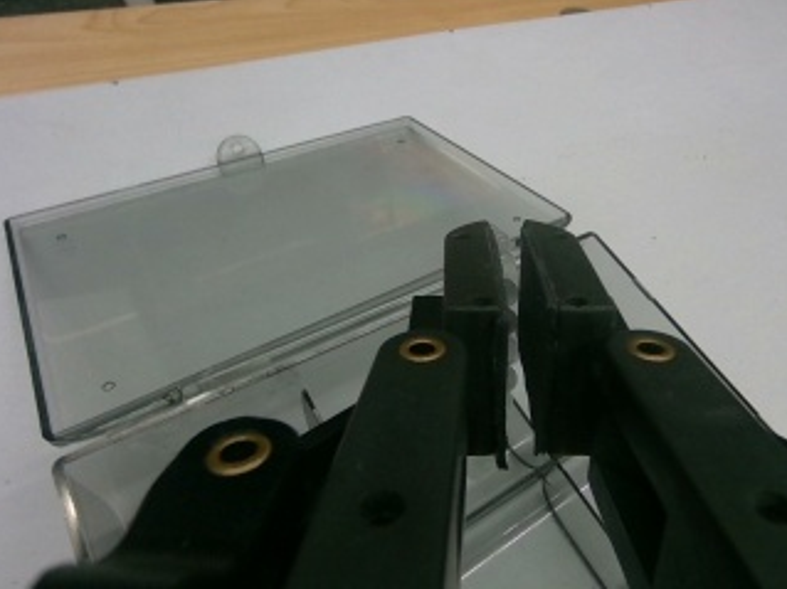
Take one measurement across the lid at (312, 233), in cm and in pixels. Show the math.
Physical size ≈ 20.3 cm
Opposite edges: (27, 338), (493, 168)
Size in pixels = sqrt((493 - 27)^2 + (338 - 168)^2) = 496 px
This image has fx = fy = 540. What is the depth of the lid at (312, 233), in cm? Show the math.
Depth = focal length * physical size / size in pixels = 540 * 20.3 / 496 = 22.1 cm
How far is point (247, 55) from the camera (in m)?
0.320
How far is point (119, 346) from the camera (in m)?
0.184
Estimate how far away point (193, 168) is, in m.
0.242
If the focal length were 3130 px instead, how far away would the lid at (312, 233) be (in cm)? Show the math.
Depth = focal length * physical size / size in pixels = 3130 * 20.3 / 496 = 128.1 cm
